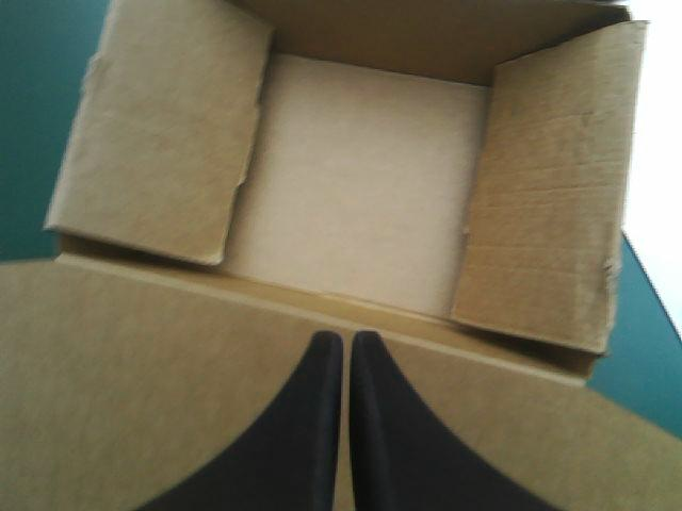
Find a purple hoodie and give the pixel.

not visible

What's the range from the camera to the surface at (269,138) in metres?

0.397

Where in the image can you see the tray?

(362,181)

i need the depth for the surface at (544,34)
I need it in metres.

0.313

